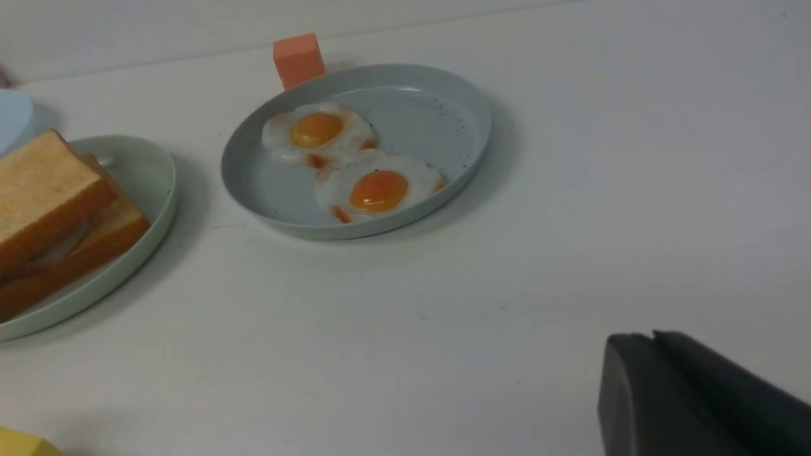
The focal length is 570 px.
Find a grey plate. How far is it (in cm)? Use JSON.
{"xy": [423, 108], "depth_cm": 43.6}
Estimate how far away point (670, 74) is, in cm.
42.3
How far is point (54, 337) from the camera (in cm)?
33.0
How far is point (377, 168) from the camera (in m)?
0.38
